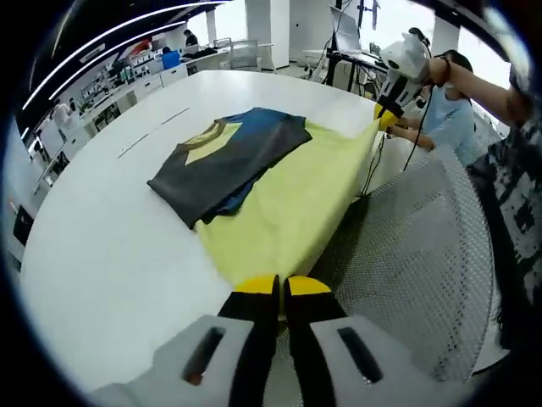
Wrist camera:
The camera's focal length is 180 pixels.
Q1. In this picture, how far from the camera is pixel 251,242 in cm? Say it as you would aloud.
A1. Twenty-two centimetres

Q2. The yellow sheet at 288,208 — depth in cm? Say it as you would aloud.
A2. Twenty-five centimetres

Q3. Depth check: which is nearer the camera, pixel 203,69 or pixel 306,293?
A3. Pixel 306,293

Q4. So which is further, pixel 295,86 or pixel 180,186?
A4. Pixel 295,86

